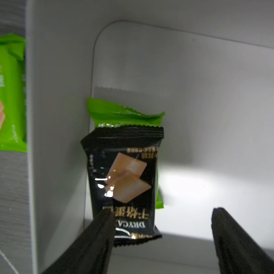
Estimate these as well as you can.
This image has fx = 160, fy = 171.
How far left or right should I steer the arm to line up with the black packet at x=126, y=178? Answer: Left: 0.019 m.
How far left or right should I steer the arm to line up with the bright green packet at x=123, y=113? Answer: Left: 0.024 m.
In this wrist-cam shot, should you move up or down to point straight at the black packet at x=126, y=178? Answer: Up.
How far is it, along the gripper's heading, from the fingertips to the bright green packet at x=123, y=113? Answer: ~0.039 m.
